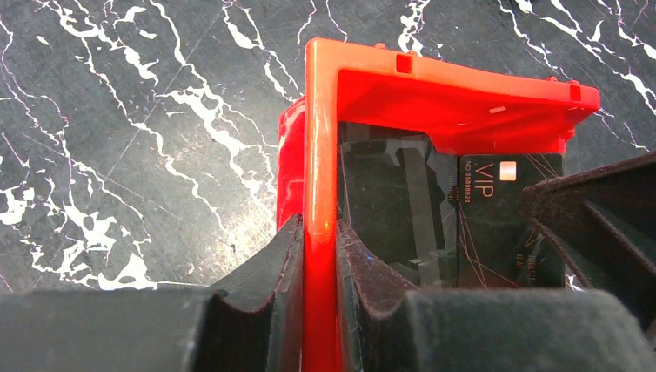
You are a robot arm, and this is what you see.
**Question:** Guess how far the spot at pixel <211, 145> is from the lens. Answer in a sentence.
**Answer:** It's 24.7 cm away.

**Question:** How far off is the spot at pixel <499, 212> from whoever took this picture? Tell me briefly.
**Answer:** Roughly 21.3 cm from the viewpoint.

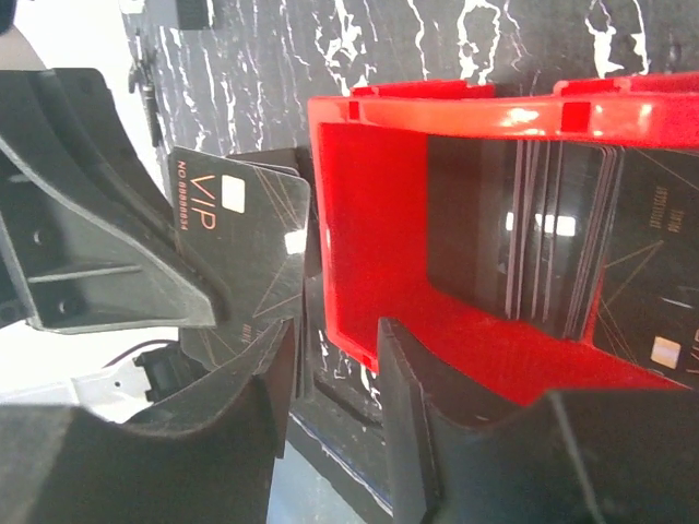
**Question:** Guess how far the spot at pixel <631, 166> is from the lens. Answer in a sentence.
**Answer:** It's 17.4 cm away.

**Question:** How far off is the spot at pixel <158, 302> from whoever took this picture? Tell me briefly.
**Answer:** Roughly 17.7 cm from the viewpoint.

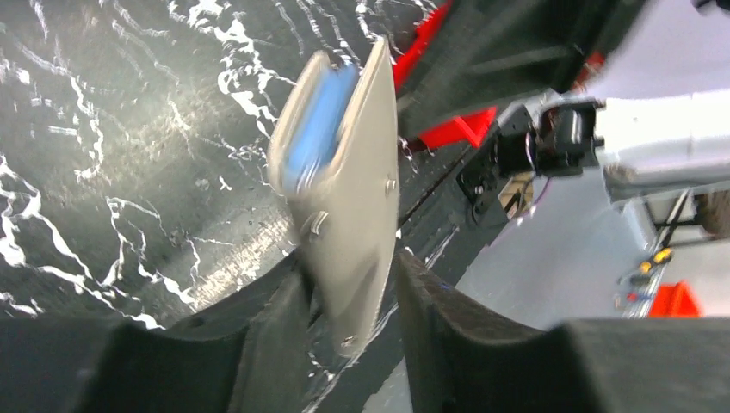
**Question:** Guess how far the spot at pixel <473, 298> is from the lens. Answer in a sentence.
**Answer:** It's 52.0 cm away.

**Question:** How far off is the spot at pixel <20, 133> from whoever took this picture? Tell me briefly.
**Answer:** Roughly 27.2 cm from the viewpoint.

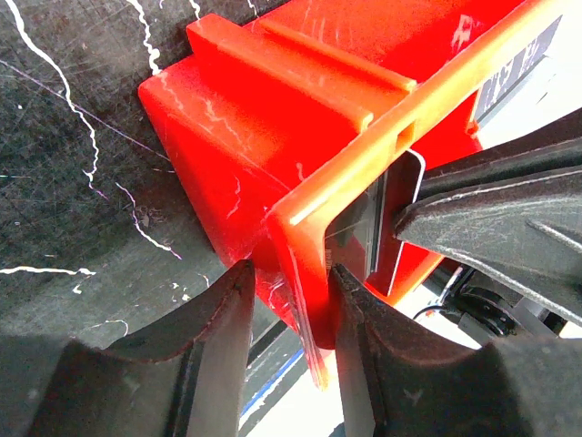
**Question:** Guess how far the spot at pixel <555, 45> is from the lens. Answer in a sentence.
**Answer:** It's 43.2 cm away.

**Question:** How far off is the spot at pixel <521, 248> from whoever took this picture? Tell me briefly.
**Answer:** Roughly 12.1 cm from the viewpoint.

